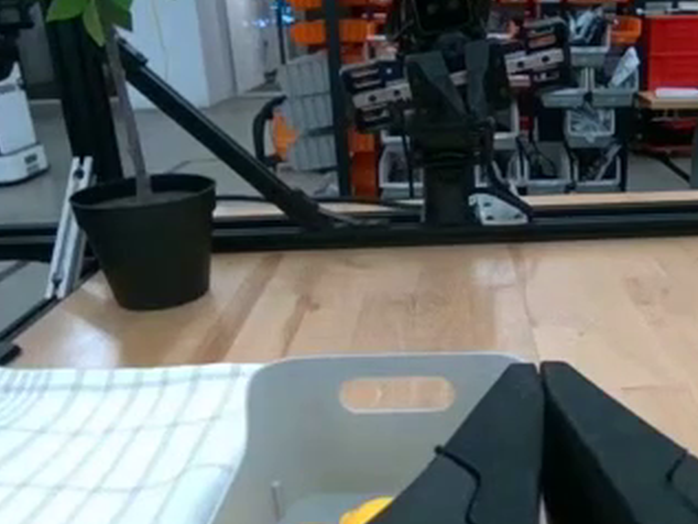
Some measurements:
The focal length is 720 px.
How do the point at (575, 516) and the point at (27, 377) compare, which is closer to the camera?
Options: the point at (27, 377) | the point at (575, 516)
the point at (575, 516)
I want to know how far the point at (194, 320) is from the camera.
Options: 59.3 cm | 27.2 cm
59.3 cm
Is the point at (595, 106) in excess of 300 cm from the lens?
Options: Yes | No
No
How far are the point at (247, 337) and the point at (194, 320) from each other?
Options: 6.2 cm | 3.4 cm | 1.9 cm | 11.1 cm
6.2 cm
